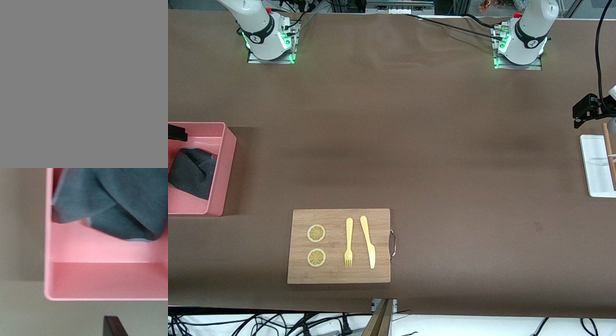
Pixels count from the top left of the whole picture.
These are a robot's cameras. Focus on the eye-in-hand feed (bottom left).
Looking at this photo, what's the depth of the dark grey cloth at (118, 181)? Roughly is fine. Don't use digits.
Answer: Forty-six centimetres.
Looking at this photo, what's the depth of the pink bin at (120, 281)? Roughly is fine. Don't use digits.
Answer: Fifty centimetres.
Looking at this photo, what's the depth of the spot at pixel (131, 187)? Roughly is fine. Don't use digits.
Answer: Forty-seven centimetres.
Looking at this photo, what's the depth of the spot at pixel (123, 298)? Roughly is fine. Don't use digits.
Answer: Forty-six centimetres.
